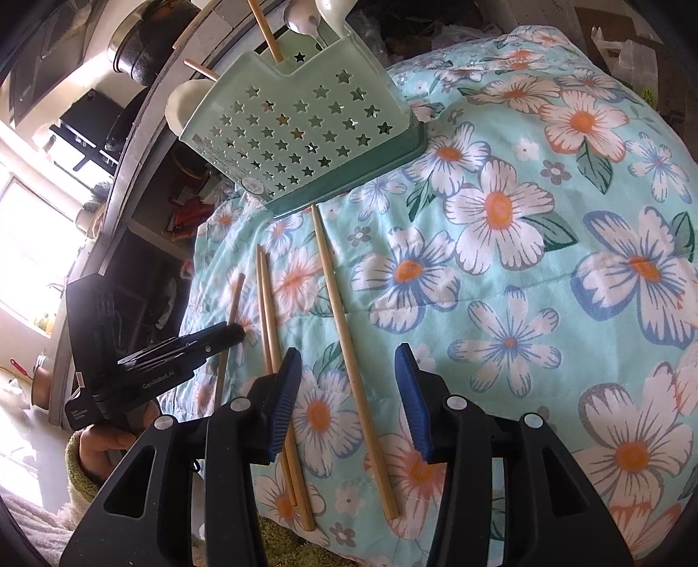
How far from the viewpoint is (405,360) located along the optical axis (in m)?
0.11

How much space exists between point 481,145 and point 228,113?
0.18 meters

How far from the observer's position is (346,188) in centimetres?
21.3

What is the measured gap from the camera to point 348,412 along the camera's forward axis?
0.14 metres

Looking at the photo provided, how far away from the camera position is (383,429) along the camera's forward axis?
0.12m

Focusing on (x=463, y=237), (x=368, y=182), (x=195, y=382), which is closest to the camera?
(x=463, y=237)

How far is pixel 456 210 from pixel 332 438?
148 mm

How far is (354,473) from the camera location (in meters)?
0.12

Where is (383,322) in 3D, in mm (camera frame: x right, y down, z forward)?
(21, 19, 151)

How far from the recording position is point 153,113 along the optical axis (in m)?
0.36

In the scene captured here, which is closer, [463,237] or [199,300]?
[463,237]

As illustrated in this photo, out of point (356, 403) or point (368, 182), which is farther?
point (368, 182)

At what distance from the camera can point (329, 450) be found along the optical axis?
131mm

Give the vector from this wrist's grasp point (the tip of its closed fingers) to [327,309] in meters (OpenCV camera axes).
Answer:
(-0.013, -0.022, 0.050)

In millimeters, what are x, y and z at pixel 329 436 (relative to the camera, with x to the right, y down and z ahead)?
(-9, 84, 136)

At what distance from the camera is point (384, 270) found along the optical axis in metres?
0.16

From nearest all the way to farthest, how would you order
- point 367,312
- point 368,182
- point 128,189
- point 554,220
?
point 554,220 → point 367,312 → point 368,182 → point 128,189

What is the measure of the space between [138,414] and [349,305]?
195 millimetres

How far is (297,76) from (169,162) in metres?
1.22

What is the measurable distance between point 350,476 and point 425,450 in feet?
0.24

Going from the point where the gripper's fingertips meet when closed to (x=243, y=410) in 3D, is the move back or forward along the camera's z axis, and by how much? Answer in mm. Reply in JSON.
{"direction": "back", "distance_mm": 55}

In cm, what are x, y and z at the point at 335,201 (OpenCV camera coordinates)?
(-0.8, -7.2, 21.5)

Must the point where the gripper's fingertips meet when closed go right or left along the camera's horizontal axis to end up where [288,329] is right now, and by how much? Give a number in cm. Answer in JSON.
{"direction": "left", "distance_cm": 4.3}

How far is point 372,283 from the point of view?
16.5cm

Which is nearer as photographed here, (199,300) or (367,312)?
(367,312)

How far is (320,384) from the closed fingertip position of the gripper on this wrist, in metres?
0.04

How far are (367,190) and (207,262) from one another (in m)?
0.27
